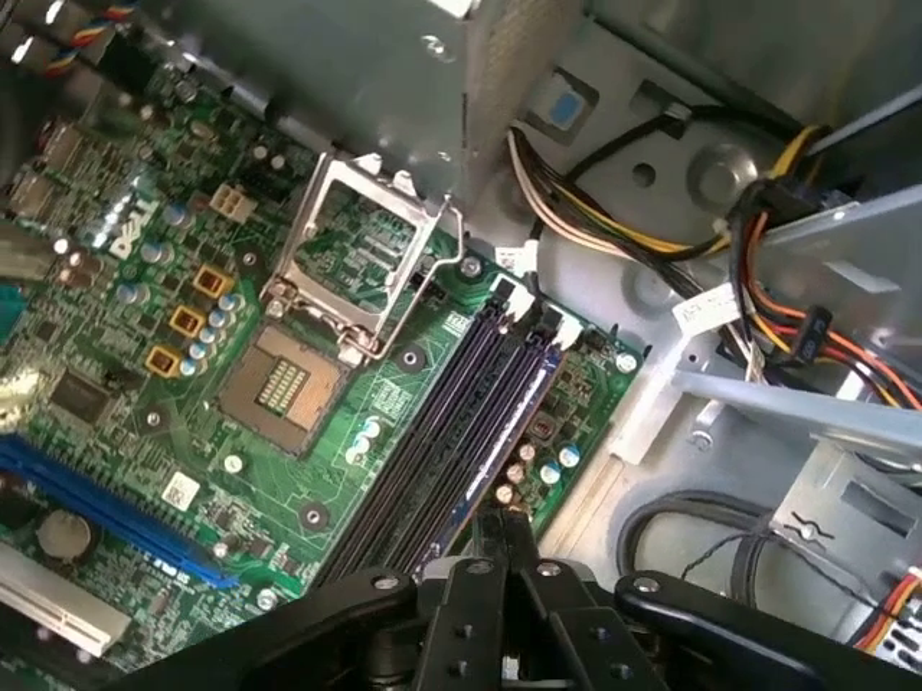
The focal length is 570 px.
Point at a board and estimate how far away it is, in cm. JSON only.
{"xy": [167, 442], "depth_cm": 22.6}
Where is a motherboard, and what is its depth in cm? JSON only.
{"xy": [219, 446], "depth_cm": 22.7}
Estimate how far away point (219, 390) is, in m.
0.223
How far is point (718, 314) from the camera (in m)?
0.199
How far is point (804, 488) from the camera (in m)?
0.185
